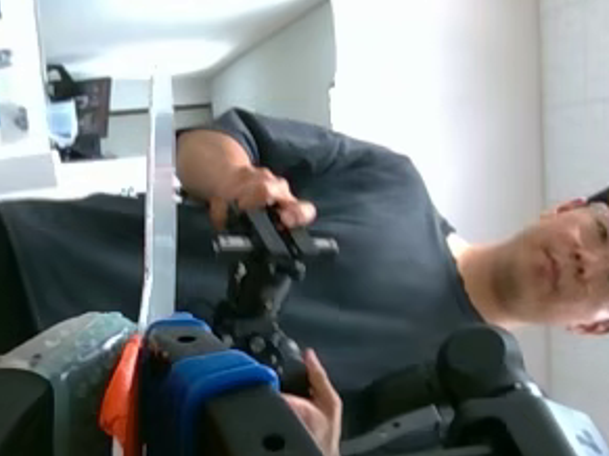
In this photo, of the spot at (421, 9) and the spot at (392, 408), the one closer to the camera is the spot at (392, 408).
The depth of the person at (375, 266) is 108 cm.
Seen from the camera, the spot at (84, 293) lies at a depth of 98 cm.
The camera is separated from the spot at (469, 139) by 272 cm.
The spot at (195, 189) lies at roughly 96 cm from the camera.
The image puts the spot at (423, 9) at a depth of 267 cm.
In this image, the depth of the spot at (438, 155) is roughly 271 cm.
